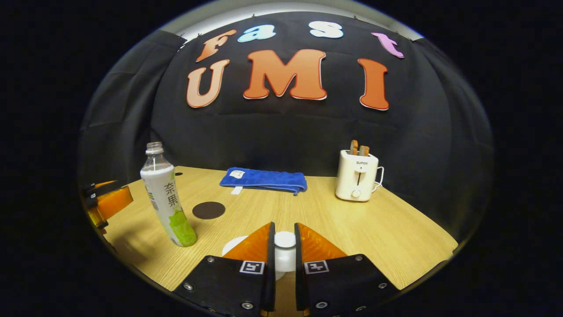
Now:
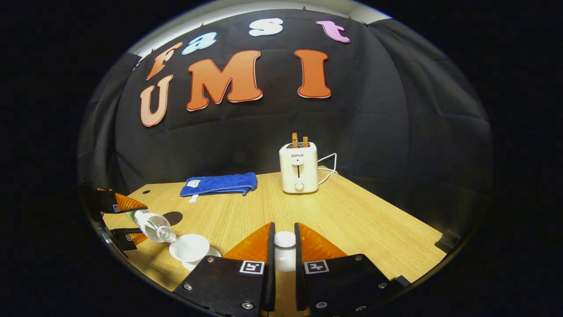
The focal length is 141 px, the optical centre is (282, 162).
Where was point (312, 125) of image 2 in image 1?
[367, 135]
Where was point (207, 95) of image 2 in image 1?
[268, 86]
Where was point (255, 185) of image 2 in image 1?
[305, 186]
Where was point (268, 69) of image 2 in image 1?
[333, 72]
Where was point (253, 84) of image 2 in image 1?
[318, 83]
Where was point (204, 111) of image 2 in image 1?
[262, 102]
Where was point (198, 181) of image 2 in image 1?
[242, 172]
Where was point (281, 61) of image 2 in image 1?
[345, 66]
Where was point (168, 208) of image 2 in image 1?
[205, 197]
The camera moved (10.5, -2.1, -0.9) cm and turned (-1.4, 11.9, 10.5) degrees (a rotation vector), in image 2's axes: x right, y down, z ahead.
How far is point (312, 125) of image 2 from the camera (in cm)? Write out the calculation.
In image 1: (367, 135)
Lens distortion: too large to triangulate
Depth by eye ≈ 65.0 cm
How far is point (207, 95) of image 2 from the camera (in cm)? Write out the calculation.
In image 1: (268, 86)
Lens distortion: too large to triangulate
Depth by eye ≈ 53.7 cm
